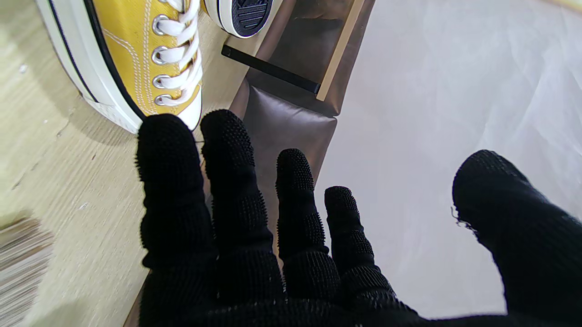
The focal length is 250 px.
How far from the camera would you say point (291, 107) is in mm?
547

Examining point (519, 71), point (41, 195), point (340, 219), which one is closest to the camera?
point (340, 219)

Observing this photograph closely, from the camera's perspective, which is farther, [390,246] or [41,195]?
[390,246]

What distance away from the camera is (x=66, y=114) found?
158 millimetres

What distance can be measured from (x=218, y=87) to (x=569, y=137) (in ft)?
2.722

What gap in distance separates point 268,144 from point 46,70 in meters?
0.392

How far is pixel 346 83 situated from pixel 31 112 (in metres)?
0.535

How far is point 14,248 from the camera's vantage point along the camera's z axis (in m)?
0.155

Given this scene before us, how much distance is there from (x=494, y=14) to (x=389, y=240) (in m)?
0.706

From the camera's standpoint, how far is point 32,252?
0.169m

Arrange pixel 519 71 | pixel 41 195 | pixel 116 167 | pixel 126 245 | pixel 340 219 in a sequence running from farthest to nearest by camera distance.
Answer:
1. pixel 519 71
2. pixel 126 245
3. pixel 116 167
4. pixel 41 195
5. pixel 340 219

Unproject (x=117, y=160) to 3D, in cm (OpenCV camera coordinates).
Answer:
(-16.6, -0.1, 22.9)

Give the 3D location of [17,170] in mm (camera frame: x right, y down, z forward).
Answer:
(-160, 5, 139)

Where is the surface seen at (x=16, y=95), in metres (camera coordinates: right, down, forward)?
(-0.144, -0.034, 0.124)

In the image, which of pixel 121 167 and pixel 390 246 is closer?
pixel 121 167

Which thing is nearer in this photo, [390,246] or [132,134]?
[132,134]

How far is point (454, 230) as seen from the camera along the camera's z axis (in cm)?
53.2

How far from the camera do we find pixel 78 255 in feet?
0.726

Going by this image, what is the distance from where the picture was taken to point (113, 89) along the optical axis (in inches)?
5.91

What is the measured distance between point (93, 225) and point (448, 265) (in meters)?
0.599

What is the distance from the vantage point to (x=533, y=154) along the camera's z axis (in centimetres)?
59.0

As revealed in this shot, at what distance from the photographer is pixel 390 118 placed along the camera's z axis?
578 millimetres

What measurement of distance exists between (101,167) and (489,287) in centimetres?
69.1
